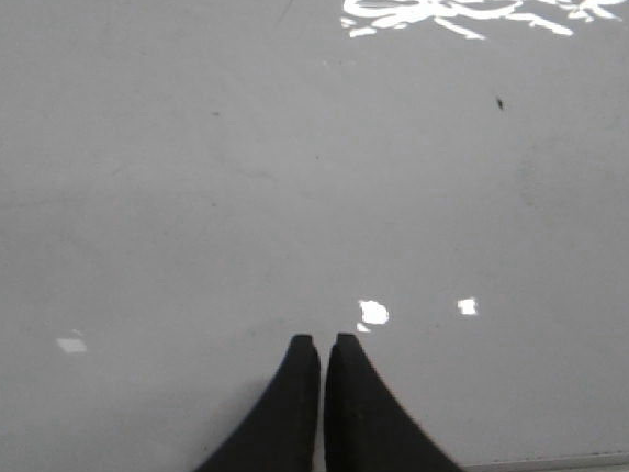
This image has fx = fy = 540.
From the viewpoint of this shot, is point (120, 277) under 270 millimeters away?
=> Yes
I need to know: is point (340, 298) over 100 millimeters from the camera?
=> Yes
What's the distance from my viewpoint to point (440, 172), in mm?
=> 150 millimeters
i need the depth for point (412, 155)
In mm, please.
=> 150 millimeters
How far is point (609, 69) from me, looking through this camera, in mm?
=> 150 millimeters
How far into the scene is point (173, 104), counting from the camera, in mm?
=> 153 millimeters
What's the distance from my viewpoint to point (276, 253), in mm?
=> 150 millimeters
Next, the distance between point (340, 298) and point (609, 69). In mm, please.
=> 99 millimeters
